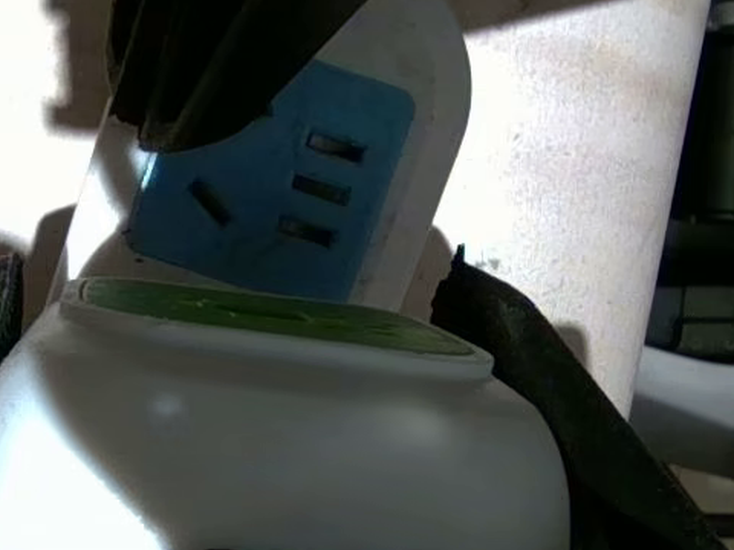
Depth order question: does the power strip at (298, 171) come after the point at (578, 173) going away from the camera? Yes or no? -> No
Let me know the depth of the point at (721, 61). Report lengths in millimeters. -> 731
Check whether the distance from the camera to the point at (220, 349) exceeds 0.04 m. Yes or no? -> Yes
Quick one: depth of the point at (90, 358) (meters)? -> 0.084
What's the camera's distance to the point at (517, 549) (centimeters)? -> 8.7
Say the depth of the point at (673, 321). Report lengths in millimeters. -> 743
